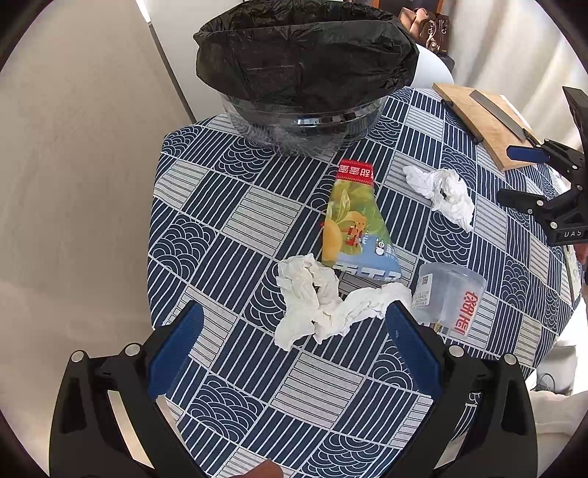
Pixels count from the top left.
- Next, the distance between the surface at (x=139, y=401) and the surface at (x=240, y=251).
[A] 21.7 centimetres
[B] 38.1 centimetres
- [A]
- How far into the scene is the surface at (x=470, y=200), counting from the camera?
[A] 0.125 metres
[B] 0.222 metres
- [B]
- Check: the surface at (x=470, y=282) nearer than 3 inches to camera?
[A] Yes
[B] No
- [B]
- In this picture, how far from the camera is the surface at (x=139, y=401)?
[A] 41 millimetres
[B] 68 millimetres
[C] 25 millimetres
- [A]
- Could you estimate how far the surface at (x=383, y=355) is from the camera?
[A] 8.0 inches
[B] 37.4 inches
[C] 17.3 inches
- [A]
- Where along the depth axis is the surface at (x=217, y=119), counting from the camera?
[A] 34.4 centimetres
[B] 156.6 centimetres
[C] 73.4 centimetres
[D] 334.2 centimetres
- [A]
